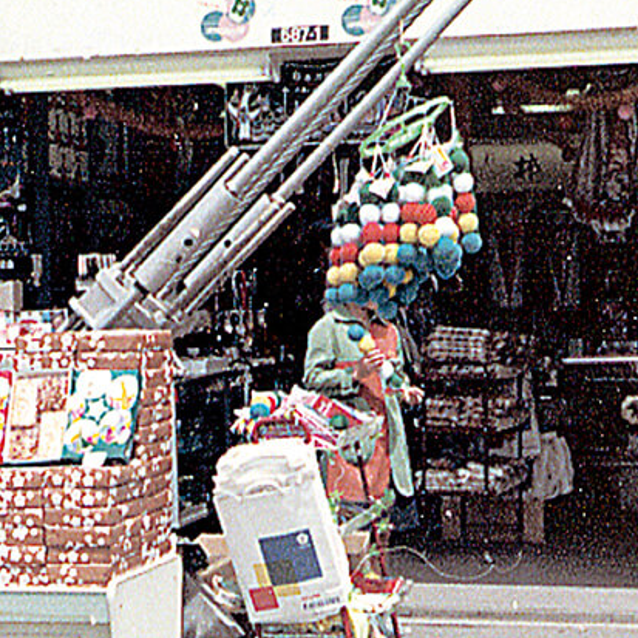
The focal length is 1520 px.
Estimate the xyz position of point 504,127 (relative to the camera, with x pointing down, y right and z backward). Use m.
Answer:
(-1.40, 1.35, -11.05)

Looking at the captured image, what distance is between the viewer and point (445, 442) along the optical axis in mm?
9901

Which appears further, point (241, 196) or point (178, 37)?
point (178, 37)

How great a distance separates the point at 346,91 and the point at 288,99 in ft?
8.22

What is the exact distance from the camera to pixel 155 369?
17.3ft

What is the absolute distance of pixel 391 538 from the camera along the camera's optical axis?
387 inches

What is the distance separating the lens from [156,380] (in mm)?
5296

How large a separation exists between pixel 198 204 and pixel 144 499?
4.03ft

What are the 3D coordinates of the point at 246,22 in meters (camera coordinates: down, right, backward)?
(-1.54, -0.38, -7.94)

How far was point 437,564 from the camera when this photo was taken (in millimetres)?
9200

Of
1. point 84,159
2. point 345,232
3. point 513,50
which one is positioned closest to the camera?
point 345,232

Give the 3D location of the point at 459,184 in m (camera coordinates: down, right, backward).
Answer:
(-0.56, 0.58, -6.27)

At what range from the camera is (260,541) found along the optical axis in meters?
5.58

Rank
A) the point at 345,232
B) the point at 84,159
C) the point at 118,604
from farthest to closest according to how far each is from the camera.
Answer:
the point at 84,159 > the point at 345,232 > the point at 118,604

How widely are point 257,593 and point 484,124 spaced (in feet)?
19.8

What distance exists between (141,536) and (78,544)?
30cm

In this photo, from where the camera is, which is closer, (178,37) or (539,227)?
(178,37)

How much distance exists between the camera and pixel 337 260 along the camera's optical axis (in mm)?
6414

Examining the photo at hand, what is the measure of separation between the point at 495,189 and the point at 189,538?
3.99 metres

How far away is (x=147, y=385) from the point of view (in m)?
5.21

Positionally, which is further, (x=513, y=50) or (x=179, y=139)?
(x=179, y=139)

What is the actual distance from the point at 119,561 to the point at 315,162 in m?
1.74

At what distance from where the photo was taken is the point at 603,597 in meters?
8.09
